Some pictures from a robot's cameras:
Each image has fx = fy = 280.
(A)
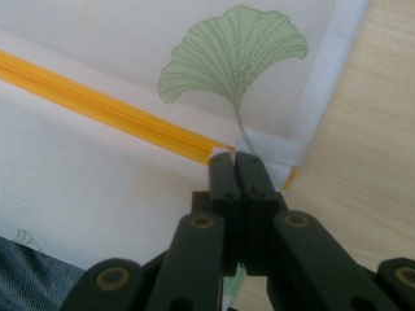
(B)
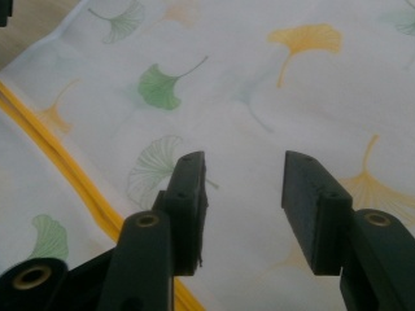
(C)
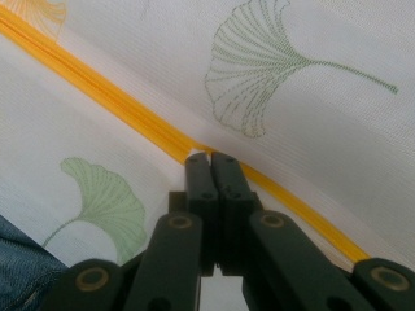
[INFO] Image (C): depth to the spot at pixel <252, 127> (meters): 0.112
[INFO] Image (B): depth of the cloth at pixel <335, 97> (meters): 0.176
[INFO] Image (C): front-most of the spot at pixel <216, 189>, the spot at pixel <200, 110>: spot at pixel <216, 189>
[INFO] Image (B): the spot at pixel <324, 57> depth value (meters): 0.189
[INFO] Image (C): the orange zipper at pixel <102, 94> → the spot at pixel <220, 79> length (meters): 0.051
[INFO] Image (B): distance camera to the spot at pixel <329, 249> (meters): 0.071
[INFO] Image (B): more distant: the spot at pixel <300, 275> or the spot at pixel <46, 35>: spot at pixel <46, 35>
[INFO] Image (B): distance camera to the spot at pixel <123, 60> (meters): 0.245
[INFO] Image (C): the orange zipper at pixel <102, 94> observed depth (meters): 0.120
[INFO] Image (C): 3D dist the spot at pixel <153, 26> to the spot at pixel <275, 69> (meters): 0.051
